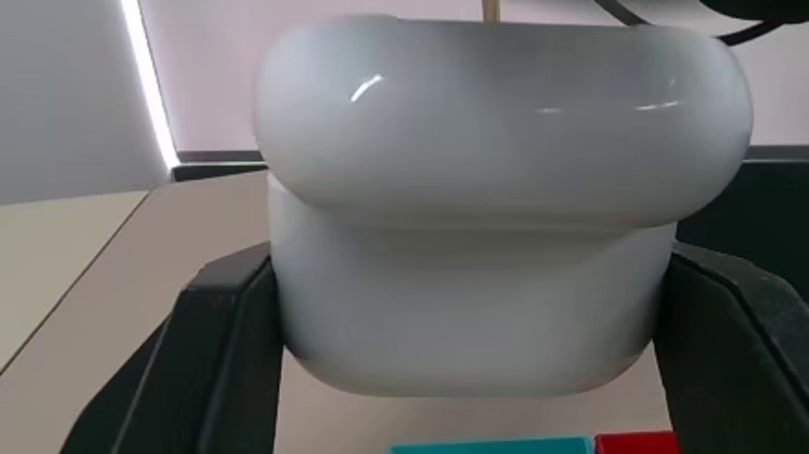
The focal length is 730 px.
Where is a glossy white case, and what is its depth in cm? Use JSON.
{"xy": [484, 186], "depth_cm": 7.2}
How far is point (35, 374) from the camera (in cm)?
38.7
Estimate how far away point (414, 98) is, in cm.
7.0
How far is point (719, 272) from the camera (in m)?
0.081
